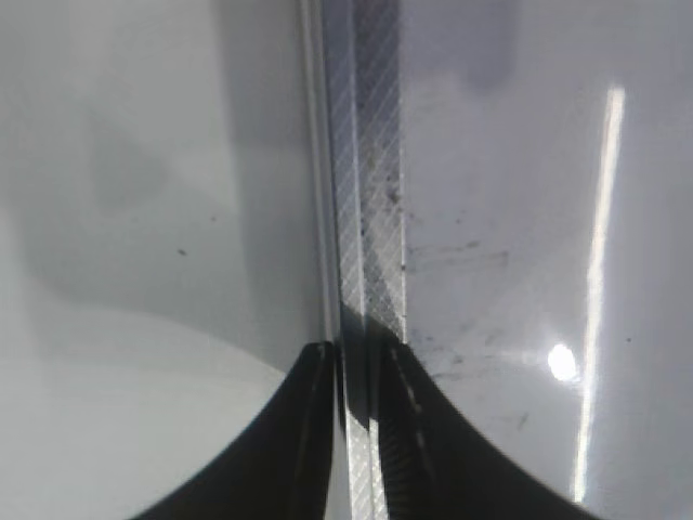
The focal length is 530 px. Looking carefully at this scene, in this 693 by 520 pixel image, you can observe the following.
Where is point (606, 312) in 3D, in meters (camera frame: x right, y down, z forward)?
(0.065, 0.018, 0.134)

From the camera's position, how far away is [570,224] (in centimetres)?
12.3

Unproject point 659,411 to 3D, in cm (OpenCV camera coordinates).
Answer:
(8.9, 4.8, 15.3)

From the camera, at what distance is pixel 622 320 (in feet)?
0.449

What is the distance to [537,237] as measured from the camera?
0.400ft

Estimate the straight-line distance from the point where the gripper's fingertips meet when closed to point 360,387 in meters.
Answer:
0.003

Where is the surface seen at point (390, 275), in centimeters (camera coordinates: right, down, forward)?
(0.9, 0.7, 11.4)

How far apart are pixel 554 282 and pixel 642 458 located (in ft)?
0.236

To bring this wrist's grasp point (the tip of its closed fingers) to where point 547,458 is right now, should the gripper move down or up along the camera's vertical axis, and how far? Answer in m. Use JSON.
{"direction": "down", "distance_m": 0.023}

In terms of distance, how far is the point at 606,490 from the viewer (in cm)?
15.7

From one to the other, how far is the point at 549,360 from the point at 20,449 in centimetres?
12.1

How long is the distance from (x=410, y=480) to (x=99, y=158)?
0.077m

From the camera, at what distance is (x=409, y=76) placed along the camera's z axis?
10.3 cm

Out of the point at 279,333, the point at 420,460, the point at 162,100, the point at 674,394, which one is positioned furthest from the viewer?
the point at 674,394

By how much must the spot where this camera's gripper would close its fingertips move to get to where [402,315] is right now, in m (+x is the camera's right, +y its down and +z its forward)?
(0.009, -0.019, -0.003)

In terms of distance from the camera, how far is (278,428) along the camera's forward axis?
8.2 cm

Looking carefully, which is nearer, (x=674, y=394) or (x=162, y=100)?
(x=162, y=100)

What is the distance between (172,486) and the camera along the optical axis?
125mm

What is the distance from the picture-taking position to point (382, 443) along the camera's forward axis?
0.108m

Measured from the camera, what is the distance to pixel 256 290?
0.115 m

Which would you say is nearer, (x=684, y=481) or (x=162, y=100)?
(x=162, y=100)

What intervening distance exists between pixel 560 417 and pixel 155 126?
0.400ft

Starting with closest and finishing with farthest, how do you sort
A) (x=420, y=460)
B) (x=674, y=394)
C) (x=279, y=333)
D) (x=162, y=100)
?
(x=420, y=460) → (x=162, y=100) → (x=279, y=333) → (x=674, y=394)

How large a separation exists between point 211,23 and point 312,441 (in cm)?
7.5

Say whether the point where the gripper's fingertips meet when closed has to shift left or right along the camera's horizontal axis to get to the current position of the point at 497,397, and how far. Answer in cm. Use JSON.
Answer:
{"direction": "right", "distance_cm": 3.5}

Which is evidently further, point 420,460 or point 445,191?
point 445,191

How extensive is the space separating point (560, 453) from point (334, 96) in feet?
0.373
